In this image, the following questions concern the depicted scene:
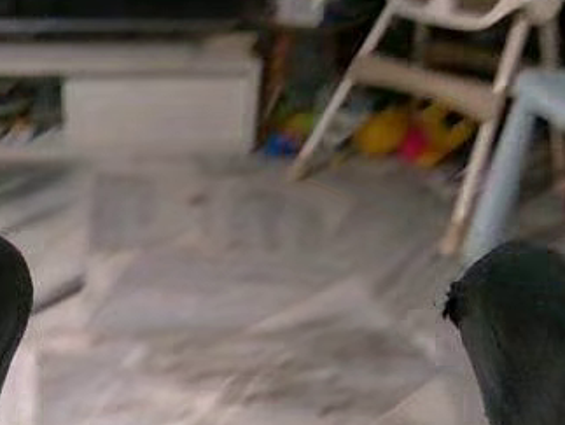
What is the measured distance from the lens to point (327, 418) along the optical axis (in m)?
1.215

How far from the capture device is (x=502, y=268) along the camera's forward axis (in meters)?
0.100

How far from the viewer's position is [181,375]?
1.266m

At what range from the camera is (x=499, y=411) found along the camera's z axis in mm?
98

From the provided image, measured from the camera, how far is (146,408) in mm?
1183
